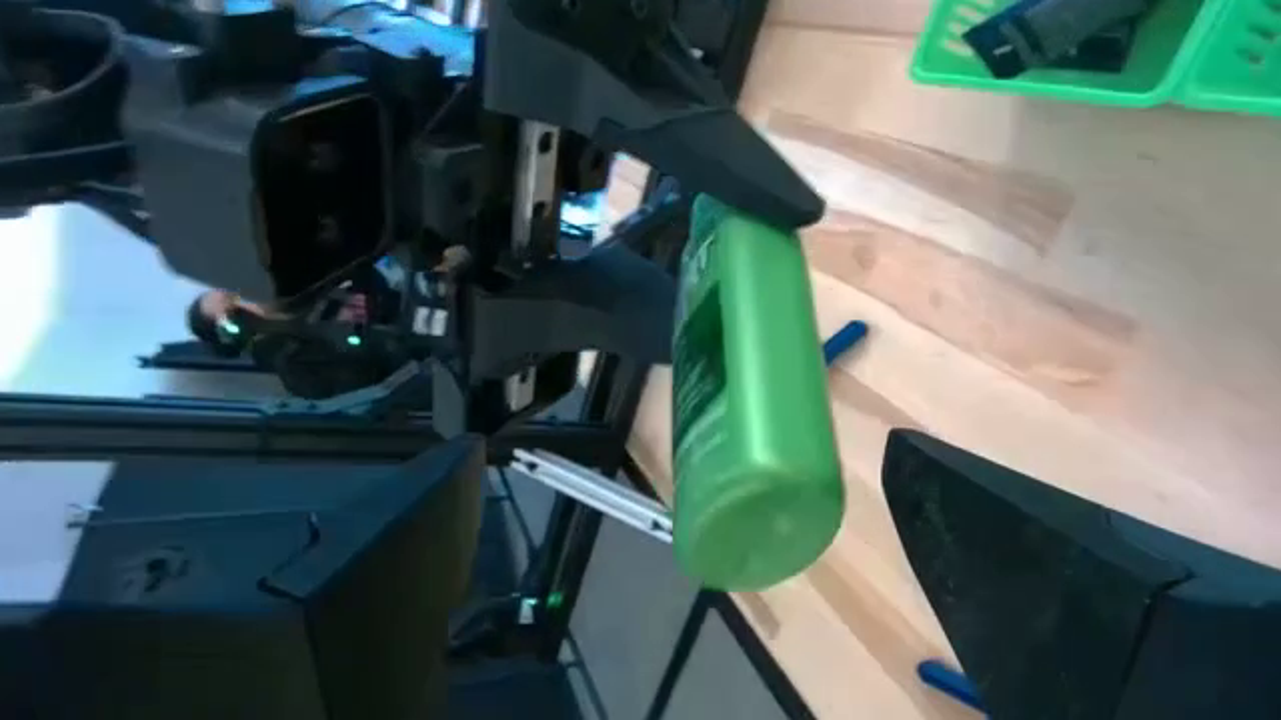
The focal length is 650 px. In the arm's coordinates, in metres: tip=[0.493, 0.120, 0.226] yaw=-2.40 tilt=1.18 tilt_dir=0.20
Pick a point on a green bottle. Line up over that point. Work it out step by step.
Green bottle: at (753, 441)
Spot straight below the gripper: (699, 466)
Gap right in the picture: about 0.015 m
Gap up in the picture: about 0.004 m
Picture right, in the arm's axes = (cos(yaw), sin(yaw)) = (cos(-2.40), sin(-2.40)) = (-0.737, -0.675)
Picture up, in the arm's axes = (-sin(yaw), cos(yaw)) = (0.675, -0.737)
Move = gap right * picture right + gap up * picture up = 0.015 * (-0.737, -0.675) + 0.004 * (0.675, -0.737) = (-0.008, -0.013) m
Target = tip + move = (0.493, 0.120) + (-0.008, -0.013) = (0.485, 0.107) m
Length of the move = sqrt((-0.008)^2 + (-0.013)^2) = 0.015 m
Lined up to begin with (within 0.02 m)? 0.015 < 0.02, so yes
